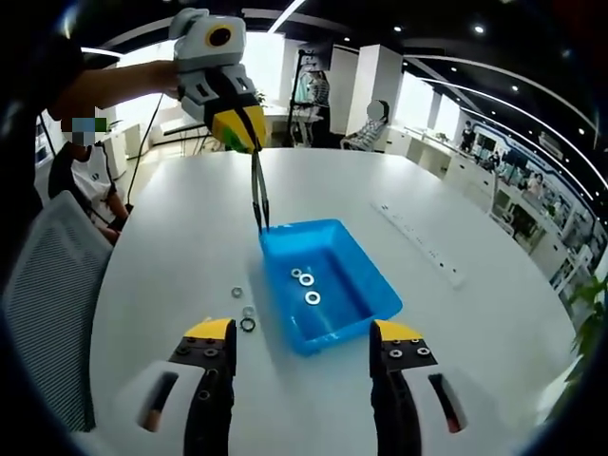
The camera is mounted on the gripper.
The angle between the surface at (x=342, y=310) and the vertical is 90°.
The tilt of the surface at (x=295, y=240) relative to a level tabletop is 82°.
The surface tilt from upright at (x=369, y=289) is 9°.
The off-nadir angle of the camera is 53°.
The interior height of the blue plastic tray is 50mm.
